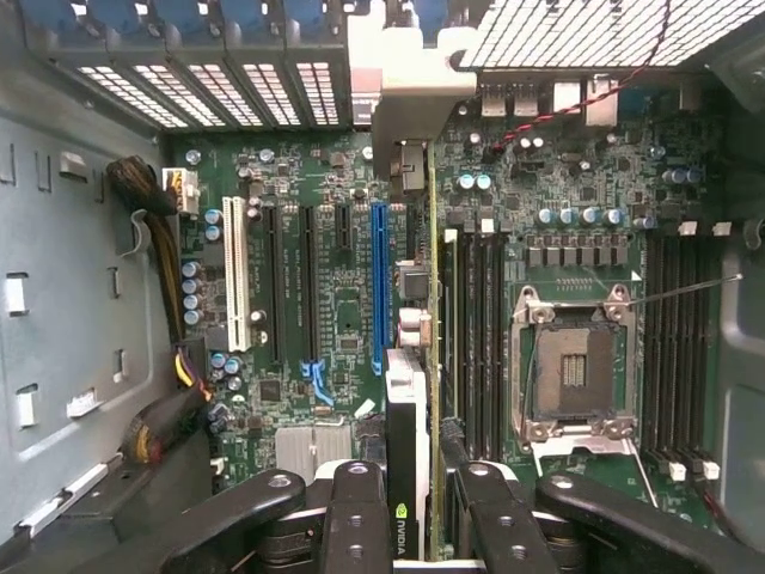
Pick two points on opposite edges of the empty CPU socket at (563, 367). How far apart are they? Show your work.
Physical span ~ 7.7 cm
Endpoints: (512, 367), (635, 367)
Span in pixels = 635 - 512 = 123 px
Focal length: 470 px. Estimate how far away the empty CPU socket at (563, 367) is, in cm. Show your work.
Distance from the camera = focal length * physical span / span in pixels = 470 * 7.7 / 123 = 29.4 cm
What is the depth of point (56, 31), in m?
0.157
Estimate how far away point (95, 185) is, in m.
0.201
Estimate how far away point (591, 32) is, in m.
0.199
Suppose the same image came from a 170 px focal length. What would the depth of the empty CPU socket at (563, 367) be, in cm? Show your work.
Distance from the camera = focal length * physical span / span in pixels = 170 * 7.7 / 123 = 10.6 cm
